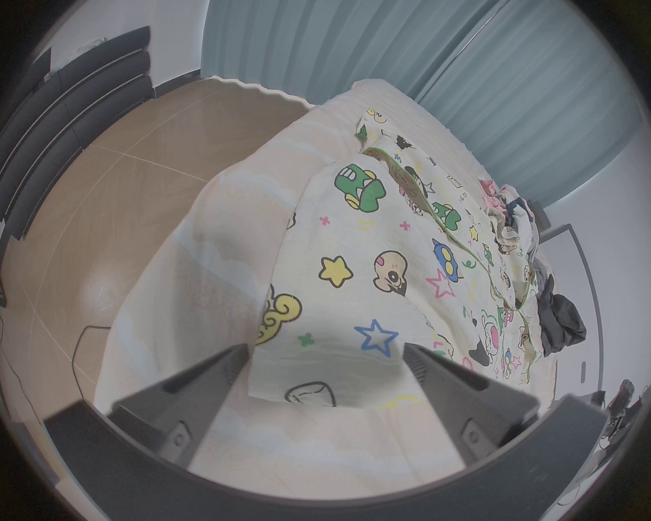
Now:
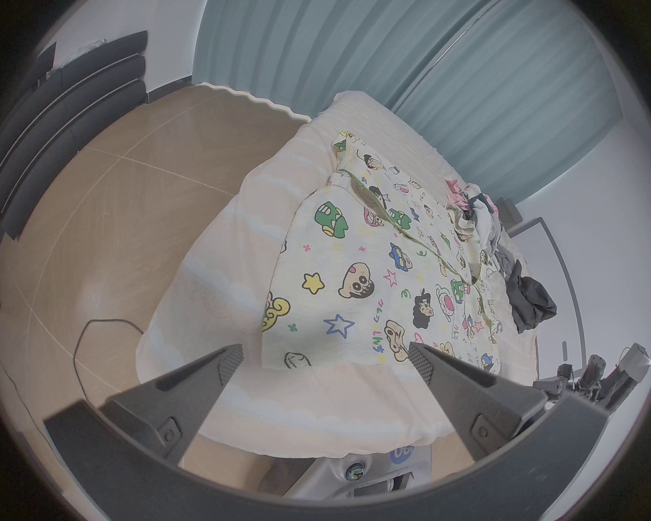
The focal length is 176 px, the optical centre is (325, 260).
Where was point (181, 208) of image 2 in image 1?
[180, 208]
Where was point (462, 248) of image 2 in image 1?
[504, 262]
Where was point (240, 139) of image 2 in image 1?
[249, 132]
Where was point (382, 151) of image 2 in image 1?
[412, 139]
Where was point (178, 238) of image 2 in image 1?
hidden
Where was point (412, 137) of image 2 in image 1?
[439, 129]
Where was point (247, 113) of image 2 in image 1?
[258, 104]
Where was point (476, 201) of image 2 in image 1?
[516, 208]
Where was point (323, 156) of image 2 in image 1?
[334, 141]
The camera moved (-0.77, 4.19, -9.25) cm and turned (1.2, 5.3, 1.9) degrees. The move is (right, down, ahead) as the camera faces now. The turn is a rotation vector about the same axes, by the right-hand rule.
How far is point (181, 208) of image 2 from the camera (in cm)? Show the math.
Same point in image 1: (180, 208)
Lens distortion: too large to triangulate
Depth ≈ 53.7 cm
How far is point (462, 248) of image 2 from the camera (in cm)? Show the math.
Same point in image 1: (504, 262)
Lens distortion: too large to triangulate
Depth ≈ 41.6 cm
